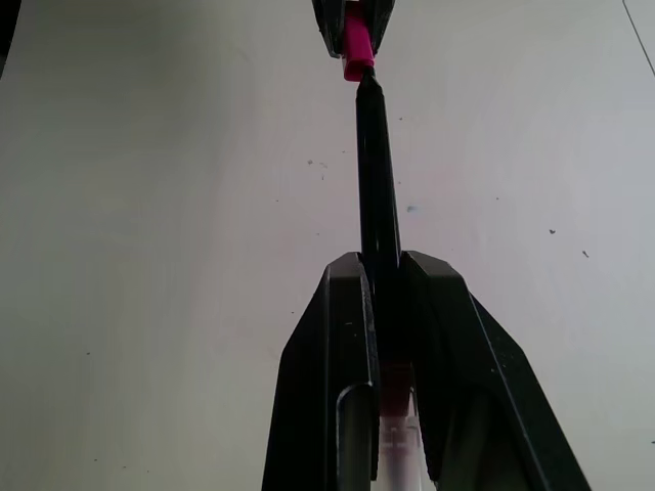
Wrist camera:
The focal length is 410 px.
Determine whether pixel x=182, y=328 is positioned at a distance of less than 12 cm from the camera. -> No
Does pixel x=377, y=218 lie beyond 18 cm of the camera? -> No
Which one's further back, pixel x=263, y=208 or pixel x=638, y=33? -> pixel x=638, y=33
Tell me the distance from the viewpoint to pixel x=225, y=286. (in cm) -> 17.0
